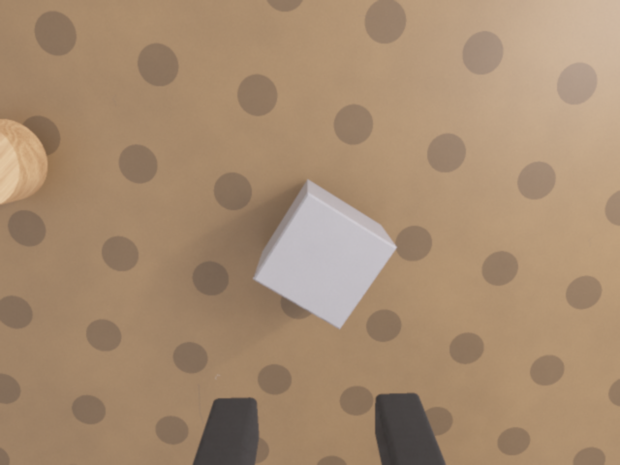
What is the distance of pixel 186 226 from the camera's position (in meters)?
0.245

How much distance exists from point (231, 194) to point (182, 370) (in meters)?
0.112

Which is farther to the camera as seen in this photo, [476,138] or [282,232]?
[476,138]

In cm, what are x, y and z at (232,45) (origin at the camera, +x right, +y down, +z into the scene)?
(-3.9, -9.4, 22.3)

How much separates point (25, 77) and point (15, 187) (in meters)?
0.059

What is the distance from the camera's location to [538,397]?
0.272m

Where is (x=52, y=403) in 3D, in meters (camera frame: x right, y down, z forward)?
(-0.158, 0.105, 0.272)

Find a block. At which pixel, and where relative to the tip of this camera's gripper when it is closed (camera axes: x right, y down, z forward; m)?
[324, 255], offset (0.005, -0.031, 0.102)

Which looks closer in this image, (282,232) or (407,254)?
(282,232)

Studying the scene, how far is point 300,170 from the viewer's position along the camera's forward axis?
23.8cm

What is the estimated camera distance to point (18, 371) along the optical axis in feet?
0.874

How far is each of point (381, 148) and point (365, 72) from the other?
4.0 centimetres

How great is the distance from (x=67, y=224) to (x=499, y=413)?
0.279 meters

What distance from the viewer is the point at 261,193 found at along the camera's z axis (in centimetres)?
24.1

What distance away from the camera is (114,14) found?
219mm

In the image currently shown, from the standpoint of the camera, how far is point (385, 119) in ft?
0.762

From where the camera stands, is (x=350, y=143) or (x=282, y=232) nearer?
(x=282, y=232)

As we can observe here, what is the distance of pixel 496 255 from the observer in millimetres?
250
